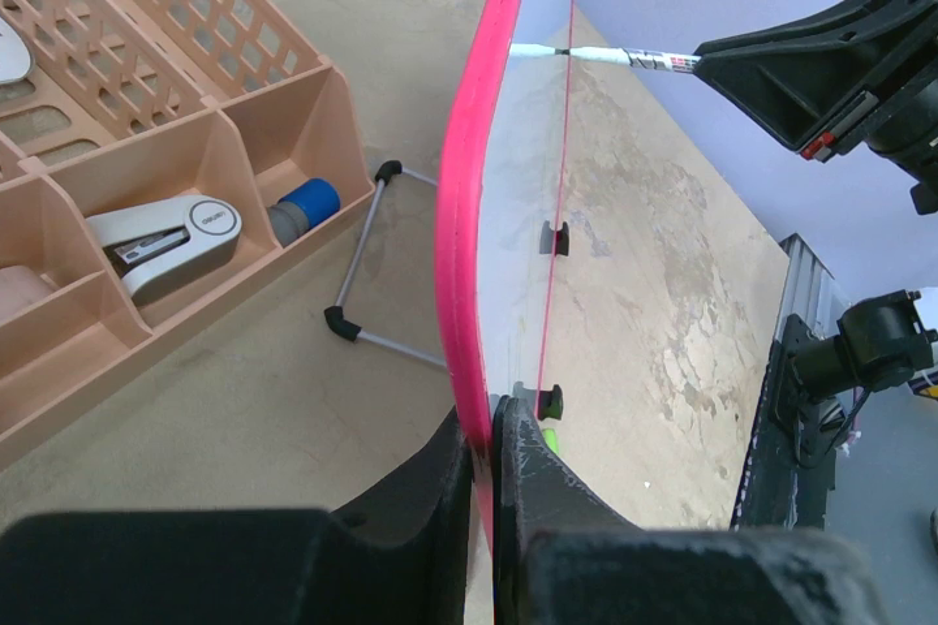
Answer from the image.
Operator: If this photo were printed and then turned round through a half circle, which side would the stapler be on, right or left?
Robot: right
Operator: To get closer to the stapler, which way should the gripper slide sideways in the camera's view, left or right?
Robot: left
